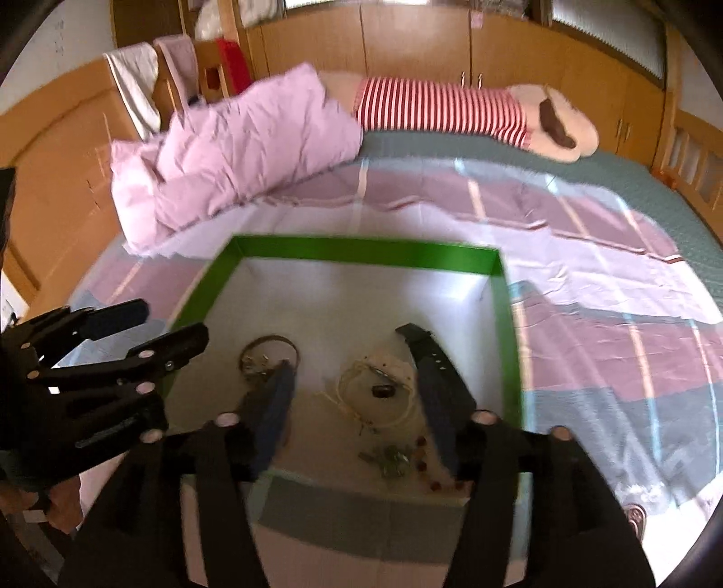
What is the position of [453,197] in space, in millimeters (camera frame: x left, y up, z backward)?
(-161, 161, -426)

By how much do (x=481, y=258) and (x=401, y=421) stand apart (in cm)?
15.8

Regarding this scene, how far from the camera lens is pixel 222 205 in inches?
17.52

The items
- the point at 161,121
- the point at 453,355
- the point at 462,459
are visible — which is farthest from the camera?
the point at 161,121

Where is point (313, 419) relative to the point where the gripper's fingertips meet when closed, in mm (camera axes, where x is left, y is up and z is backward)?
(37, -67, -84)

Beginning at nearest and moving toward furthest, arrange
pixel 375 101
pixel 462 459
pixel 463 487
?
pixel 462 459 → pixel 463 487 → pixel 375 101

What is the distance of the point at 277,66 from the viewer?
2.534ft

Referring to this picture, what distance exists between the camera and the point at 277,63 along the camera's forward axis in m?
0.76

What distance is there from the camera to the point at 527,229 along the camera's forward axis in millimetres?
356

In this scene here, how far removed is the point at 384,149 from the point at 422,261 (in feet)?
1.55

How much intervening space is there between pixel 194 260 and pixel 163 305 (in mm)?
90

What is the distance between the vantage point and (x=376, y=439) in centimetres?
19.6

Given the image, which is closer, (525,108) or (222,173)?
(222,173)

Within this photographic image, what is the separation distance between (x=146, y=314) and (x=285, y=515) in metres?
0.18

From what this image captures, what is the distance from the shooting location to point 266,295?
1.020ft

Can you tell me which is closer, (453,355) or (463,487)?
(463,487)

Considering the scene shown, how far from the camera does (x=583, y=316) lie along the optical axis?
24.4 centimetres

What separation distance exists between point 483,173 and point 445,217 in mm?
205

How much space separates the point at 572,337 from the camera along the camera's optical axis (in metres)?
0.21

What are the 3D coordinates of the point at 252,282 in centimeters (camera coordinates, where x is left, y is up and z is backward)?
(12.3, 1.5, -31.3)

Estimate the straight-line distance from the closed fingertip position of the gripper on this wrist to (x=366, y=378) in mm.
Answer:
107

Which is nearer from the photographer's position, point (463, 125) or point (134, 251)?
point (134, 251)

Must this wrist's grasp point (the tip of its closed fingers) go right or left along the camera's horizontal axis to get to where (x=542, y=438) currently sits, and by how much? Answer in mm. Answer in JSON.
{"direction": "right", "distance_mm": 57}

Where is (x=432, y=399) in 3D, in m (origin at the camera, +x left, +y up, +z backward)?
(-0.027, -0.037, -0.091)

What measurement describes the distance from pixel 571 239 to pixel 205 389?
529 millimetres

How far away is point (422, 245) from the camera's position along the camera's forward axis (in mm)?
243

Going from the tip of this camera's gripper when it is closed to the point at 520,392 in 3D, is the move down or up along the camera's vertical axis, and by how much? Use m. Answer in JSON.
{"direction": "down", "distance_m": 0.024}
